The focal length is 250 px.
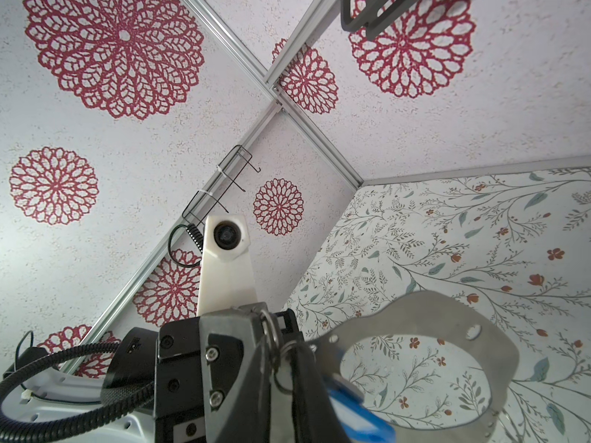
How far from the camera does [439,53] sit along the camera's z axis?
1.353ft

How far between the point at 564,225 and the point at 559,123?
158 millimetres

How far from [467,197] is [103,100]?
2.745 ft

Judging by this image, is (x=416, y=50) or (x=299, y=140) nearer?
(x=416, y=50)

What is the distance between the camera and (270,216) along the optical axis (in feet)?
2.555

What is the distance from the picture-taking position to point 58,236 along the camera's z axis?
56.1 cm

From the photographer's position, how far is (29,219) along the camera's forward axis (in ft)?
1.760

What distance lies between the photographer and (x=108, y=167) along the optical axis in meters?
0.592

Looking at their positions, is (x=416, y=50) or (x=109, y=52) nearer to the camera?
(x=416, y=50)

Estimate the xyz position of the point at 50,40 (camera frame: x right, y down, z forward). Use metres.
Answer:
(-0.560, -0.387, 0.527)

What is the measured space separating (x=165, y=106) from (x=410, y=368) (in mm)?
755

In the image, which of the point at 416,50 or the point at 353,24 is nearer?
the point at 353,24

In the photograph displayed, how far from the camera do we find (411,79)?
478mm

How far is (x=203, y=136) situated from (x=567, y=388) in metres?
0.772

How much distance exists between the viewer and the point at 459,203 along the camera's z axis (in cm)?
49.6

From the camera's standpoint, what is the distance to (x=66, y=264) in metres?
0.572

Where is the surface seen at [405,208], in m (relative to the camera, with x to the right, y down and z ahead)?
(0.259, -0.029, 0.600)
